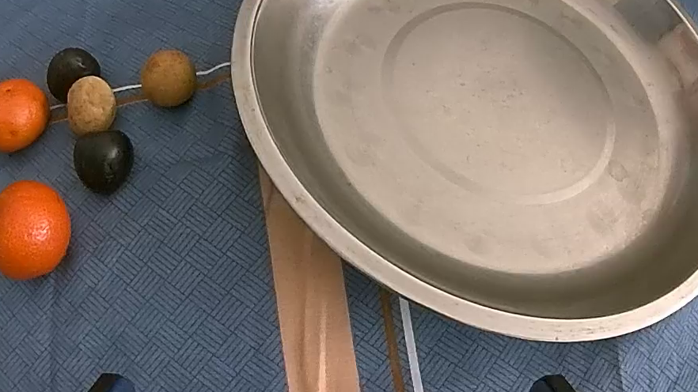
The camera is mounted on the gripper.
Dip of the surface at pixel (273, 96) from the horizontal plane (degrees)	58
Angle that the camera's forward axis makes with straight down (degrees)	24
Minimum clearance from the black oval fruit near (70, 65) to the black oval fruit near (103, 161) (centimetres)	4
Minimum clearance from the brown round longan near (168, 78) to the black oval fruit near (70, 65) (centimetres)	3
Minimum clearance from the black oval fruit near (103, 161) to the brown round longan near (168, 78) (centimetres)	2
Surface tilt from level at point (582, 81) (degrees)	1
